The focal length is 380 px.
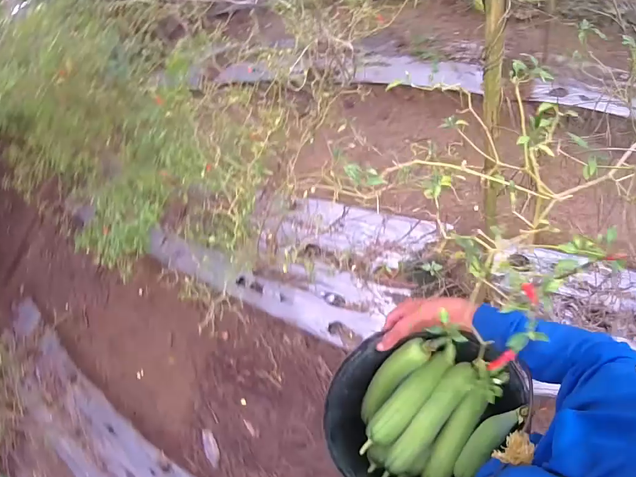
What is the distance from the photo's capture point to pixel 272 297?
156.6 centimetres

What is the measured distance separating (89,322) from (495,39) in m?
2.476

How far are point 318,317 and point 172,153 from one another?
823 mm

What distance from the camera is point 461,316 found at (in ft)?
1.686

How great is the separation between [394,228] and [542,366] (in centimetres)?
118.8

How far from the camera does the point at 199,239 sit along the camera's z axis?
1.585m

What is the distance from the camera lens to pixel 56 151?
1.362 metres

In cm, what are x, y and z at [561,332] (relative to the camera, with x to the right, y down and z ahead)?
(27.4, 11.2, 35.4)

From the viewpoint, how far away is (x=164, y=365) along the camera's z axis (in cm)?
170.6

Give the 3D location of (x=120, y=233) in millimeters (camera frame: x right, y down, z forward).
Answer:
(-662, -12, 1124)

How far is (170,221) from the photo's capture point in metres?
1.926

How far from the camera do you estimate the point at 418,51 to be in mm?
2122

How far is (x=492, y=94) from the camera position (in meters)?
0.543

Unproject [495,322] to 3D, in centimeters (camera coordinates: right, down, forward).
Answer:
(22.5, 11.1, 43.5)

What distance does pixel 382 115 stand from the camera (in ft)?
7.009
